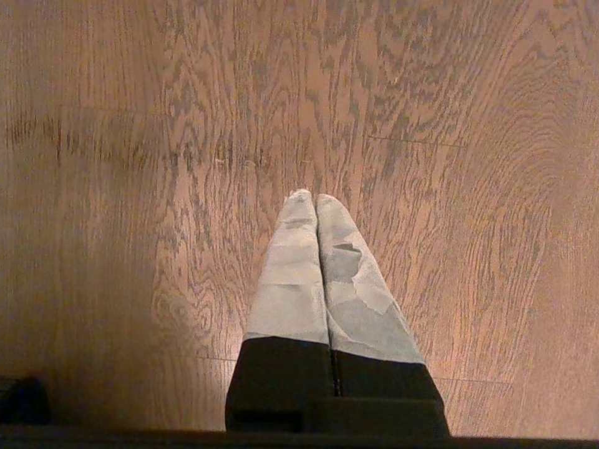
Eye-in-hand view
does the camera sit more than 260 mm from pixel (570,158)
Answer:
Yes
Find the distance between pixel (462,69) and the camera. [mm] A rough figure will do. Number only.
Answer:
496
Depth estimate for pixel (526,186), please. [mm] A rough figure will do. Number only.
Answer:
531
What's the distance from my viewpoint to pixel (453,44) (mm)? A rough figure will do. Number only.
Answer:
490
Please determine how far apart pixel (234,101) and pixel (570,158) are. [mm] A rough figure will do. Number only.
Answer:
431
Camera distance of pixel (171,26) (mm)? A rough figure will do. Number only.
Answer:
461
